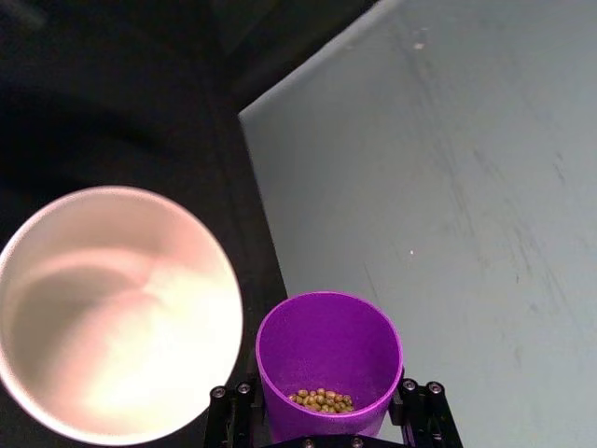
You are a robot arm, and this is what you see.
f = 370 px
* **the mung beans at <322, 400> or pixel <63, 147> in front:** The mung beans at <322, 400>
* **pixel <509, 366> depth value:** 54.0 centimetres
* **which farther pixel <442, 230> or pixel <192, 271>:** Pixel <442, 230>
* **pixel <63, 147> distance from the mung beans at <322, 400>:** 25.7 centimetres
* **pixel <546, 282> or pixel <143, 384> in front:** Pixel <143, 384>
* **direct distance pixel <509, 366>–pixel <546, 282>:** 13.6 centimetres
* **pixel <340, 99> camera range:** 73.5 centimetres
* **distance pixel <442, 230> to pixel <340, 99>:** 32.9 centimetres
